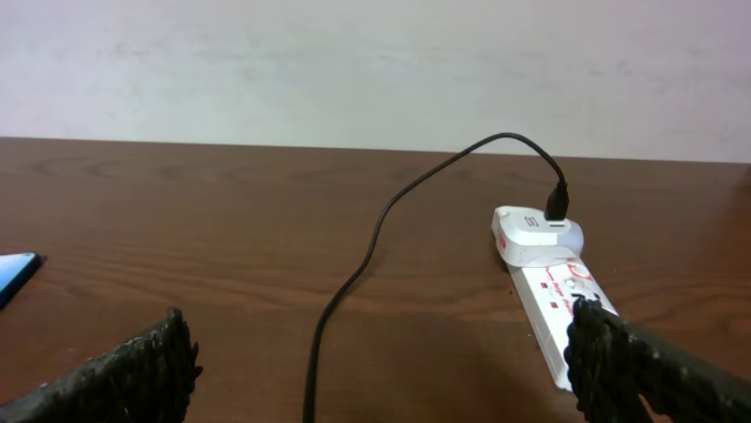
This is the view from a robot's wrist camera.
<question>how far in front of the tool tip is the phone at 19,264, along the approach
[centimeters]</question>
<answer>about 22.7 centimeters</answer>
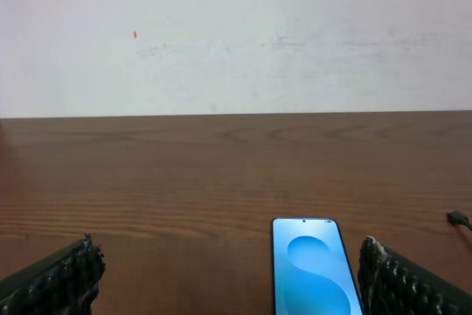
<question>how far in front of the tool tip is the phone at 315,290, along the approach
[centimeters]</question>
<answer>about 10.5 centimeters</answer>
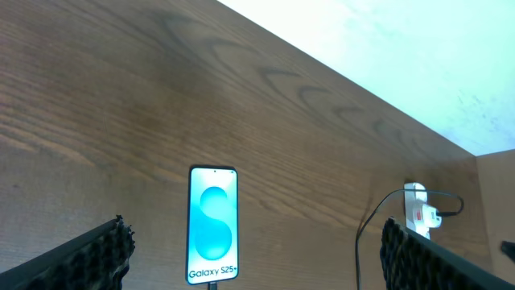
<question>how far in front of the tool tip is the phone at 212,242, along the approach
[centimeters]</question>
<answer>about 19.8 centimeters</answer>
